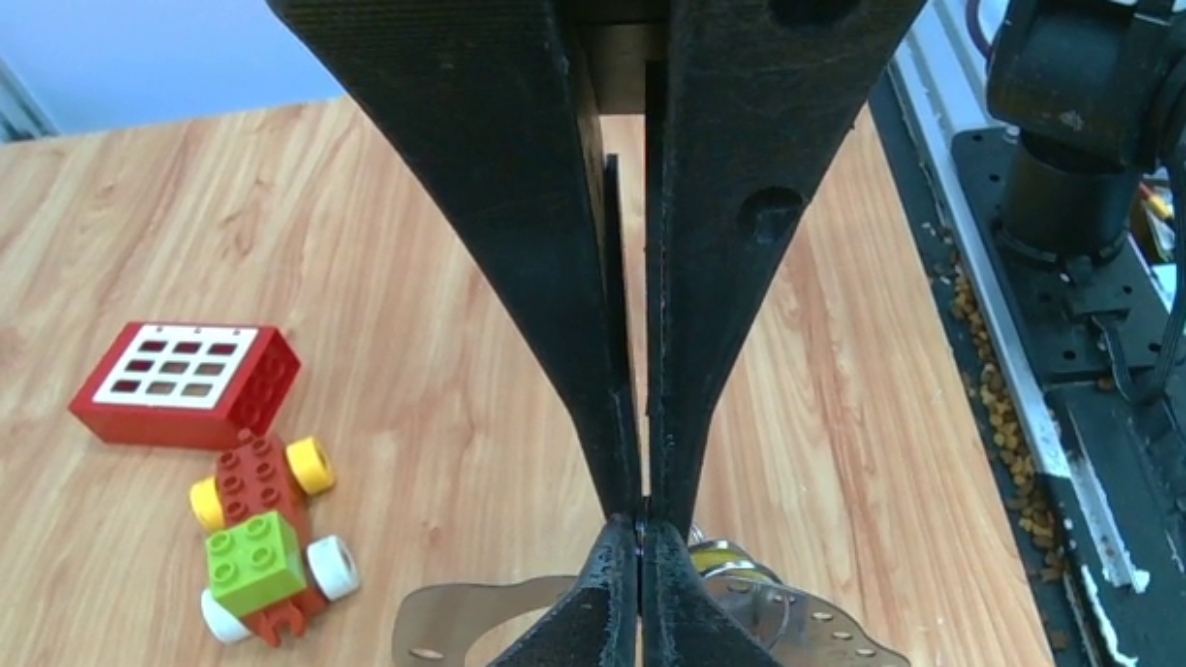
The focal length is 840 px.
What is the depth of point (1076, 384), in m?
0.404
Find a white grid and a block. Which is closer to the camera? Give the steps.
White grid: pixel (175, 365), depth ≈ 44.2 cm
Block: pixel (256, 565), depth ≈ 33.9 cm
Compare the depths: 33.9 < 44.2
Closer: block
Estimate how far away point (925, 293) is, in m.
0.452
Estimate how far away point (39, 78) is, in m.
0.696
